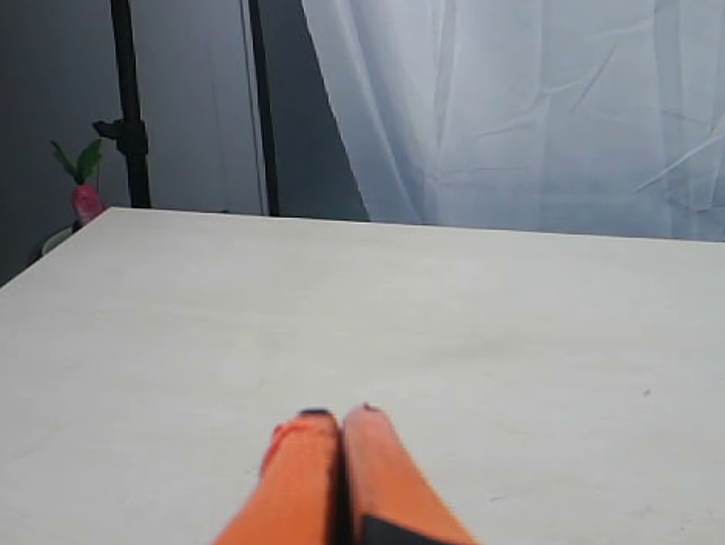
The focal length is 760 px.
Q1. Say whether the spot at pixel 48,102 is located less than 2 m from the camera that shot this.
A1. Yep.

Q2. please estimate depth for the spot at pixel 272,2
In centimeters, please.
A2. Approx. 96.2 cm.

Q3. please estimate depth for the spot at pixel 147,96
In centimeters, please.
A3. Approx. 108.1 cm.

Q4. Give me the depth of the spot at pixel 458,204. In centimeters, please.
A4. Approx. 79.0 cm.

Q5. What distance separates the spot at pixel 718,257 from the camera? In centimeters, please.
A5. Approx. 63.5 cm.

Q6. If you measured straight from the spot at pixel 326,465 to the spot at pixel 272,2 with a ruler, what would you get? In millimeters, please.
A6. Approx. 946 mm.

